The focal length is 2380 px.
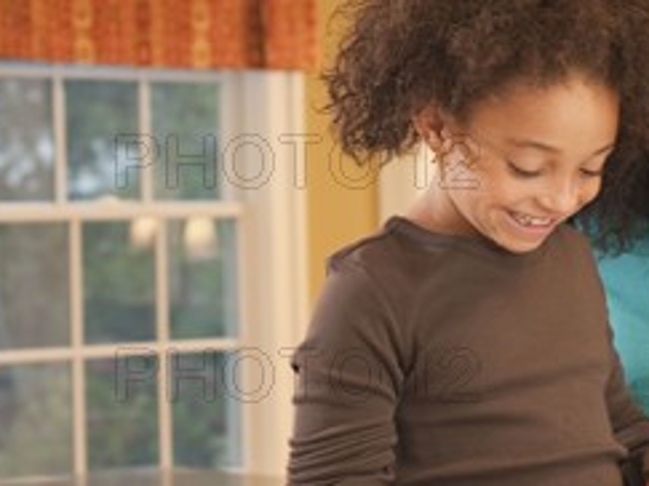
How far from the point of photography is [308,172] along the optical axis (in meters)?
6.02

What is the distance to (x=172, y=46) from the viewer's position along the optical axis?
5.63 m

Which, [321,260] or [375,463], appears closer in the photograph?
[375,463]

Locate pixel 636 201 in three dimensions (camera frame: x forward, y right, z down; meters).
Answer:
(2.19, 0.29, -0.04)

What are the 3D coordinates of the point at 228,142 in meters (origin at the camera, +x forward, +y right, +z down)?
(5.93, -0.24, -0.25)

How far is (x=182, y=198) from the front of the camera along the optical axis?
5.85 meters

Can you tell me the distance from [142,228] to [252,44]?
524mm

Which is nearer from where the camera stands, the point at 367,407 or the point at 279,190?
the point at 367,407

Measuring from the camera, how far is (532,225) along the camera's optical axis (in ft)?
6.22

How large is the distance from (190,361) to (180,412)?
0.42 feet

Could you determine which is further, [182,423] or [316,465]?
[182,423]

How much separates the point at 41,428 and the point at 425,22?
3.78 meters

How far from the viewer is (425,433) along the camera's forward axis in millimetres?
1901

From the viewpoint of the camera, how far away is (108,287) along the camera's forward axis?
570cm

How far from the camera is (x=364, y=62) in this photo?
77.7 inches

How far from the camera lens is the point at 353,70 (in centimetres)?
199

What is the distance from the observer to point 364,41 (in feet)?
6.50

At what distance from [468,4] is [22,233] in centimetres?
375

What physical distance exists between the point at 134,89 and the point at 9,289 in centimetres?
59

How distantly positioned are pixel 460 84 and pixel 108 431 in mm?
3924

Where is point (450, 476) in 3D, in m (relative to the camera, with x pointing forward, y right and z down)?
(1.90, 0.10, 0.19)
